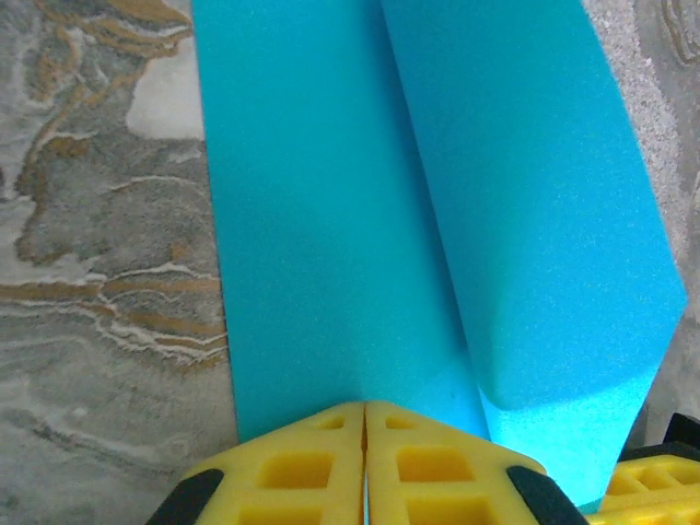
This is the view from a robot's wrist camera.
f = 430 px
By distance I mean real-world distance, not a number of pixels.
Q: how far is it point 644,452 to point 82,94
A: 18.4 centimeters
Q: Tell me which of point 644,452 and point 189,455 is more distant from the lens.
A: Point 644,452
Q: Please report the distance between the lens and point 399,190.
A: 9.0 centimeters
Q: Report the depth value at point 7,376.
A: 6.0 centimeters
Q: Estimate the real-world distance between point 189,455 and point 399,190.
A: 6.4 centimeters
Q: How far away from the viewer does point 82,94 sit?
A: 6.0 centimeters
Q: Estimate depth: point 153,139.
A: 6.6 centimeters
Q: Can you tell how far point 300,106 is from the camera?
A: 7.8 centimeters
